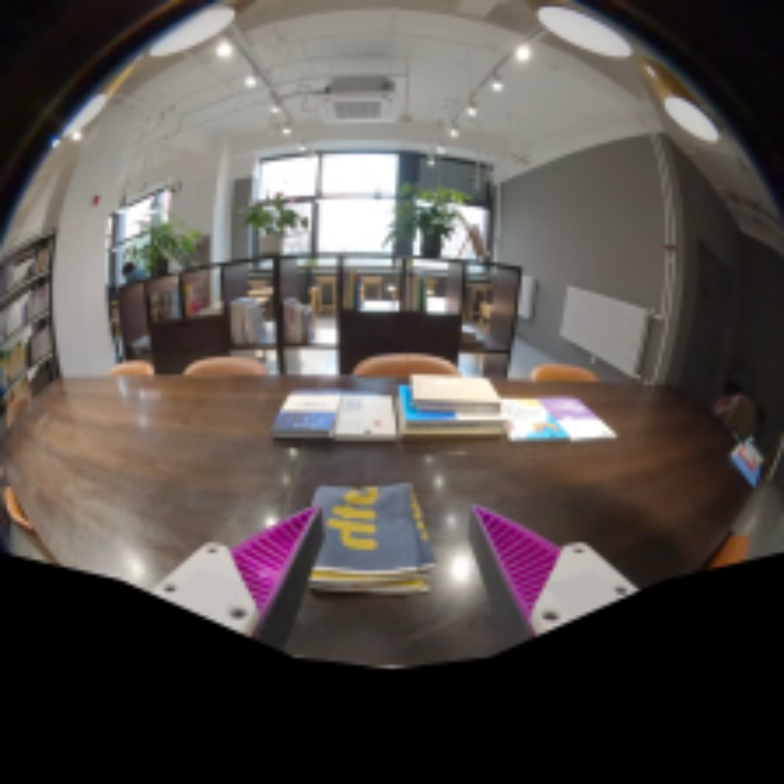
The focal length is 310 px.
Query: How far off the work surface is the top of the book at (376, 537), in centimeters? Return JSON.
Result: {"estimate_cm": 4.9}
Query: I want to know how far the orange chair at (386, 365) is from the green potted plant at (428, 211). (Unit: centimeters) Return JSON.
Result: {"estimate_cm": 109.6}
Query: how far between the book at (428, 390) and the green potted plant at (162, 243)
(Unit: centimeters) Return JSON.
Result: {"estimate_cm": 209.1}
